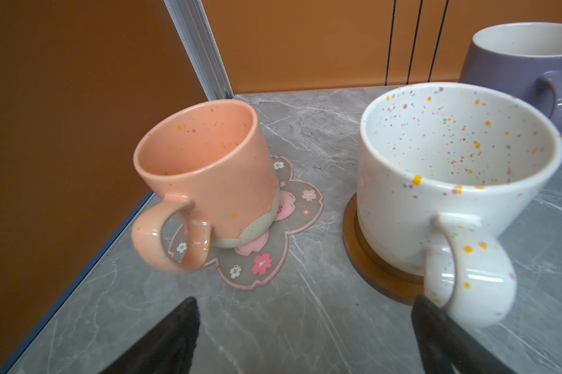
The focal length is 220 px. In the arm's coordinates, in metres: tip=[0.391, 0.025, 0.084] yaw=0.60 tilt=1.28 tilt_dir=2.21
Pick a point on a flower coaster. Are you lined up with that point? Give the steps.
Flower coaster: pixel (249, 264)
Spot straight below the gripper: (317, 352)
Gap right in the image ≈ -0.056 m
Gap up in the image ≈ 0.061 m
Image right, in the arm's axes = (cos(yaw), sin(yaw)) = (cos(0.60), sin(0.60)) = (0.825, 0.565)
Image up, in the arm's axes = (-sin(yaw), cos(yaw)) = (-0.565, 0.825)
Move = gap right × image right + gap up × image up = -0.056 × (0.825, 0.565) + 0.061 × (-0.565, 0.825) = (-0.081, 0.019) m
Goal = tip + move = (0.391, 0.025) + (-0.081, 0.019) = (0.310, 0.044) m
Length of the move = √((-0.081)² + 0.019²) = 0.083 m
Lined up (within 0.02 m)? 0.083 ≥ 0.02, so no
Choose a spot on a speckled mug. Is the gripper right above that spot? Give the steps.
Speckled mug: pixel (462, 151)
Spot straight below the gripper: (317, 352)
Gap right in the image ≈ 0.113 m
Gap up in the image ≈ 0.094 m
Image right, in the arm's axes = (cos(yaw), sin(yaw)) = (cos(0.60), sin(0.60)) = (0.825, 0.565)
Image up, in the arm's axes = (-sin(yaw), cos(yaw)) = (-0.565, 0.825)
Move = gap right × image right + gap up × image up = 0.113 × (0.825, 0.565) + 0.094 × (-0.565, 0.825) = (0.040, 0.141) m
Goal = tip + move = (0.391, 0.025) + (0.040, 0.141) = (0.431, 0.166) m
Length of the move = √(0.040² + 0.141²) = 0.147 m
Lined up (within 0.02 m)? 0.147 ≥ 0.02, so no
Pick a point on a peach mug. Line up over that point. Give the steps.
Peach mug: pixel (201, 158)
Spot straight below the gripper: (317, 352)
Gap right in the image ≈ -0.100 m
Gap up in the image ≈ 0.137 m
Image right, in the arm's axes = (cos(yaw), sin(yaw)) = (cos(0.60), sin(0.60)) = (0.825, 0.565)
Image up, in the arm's axes = (-sin(yaw), cos(yaw)) = (-0.565, 0.825)
Move = gap right × image right + gap up × image up = -0.100 × (0.825, 0.565) + 0.137 × (-0.565, 0.825) = (-0.160, 0.057) m
Goal = tip + move = (0.391, 0.025) + (-0.160, 0.057) = (0.231, 0.082) m
Length of the move = √((-0.160)² + 0.057²) = 0.170 m
Already lined up (within 0.02 m)? 0.170 ≥ 0.02, so no
